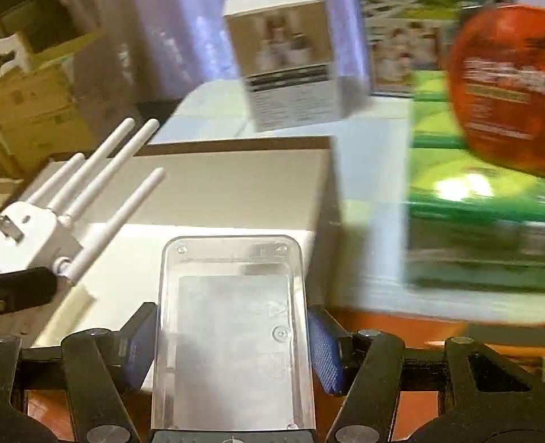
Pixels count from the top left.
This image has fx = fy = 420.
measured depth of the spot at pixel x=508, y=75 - 280 mm
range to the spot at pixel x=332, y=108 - 582 mm
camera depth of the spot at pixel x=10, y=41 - 1255 mm
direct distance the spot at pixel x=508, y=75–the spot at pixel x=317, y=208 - 185 mm
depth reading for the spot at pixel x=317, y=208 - 297 mm
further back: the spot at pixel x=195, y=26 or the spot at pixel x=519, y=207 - the spot at pixel x=195, y=26
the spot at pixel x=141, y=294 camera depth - 425 mm
